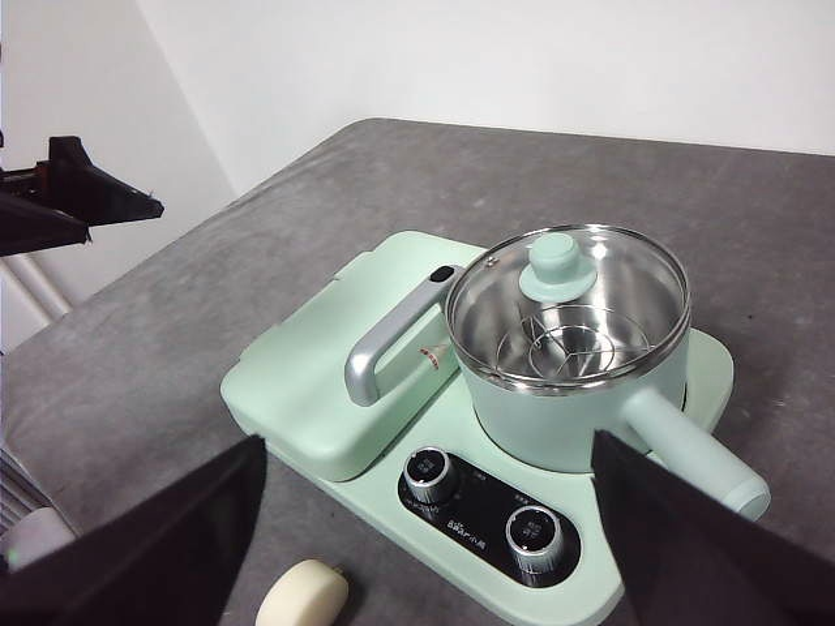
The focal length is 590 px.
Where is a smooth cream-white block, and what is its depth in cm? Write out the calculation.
Position in the image: (308, 596)
Edges: (268, 592), (347, 592)
Span in pixels = 347 - 268 = 79 px
Physical span ≈ 5.4 cm
Depth = focal length * physical span / span in pixels = 590 * 5.4 / 79 = 40.3 cm
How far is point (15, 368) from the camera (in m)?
0.77
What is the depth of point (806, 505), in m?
0.39
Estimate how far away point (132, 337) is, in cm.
75.0
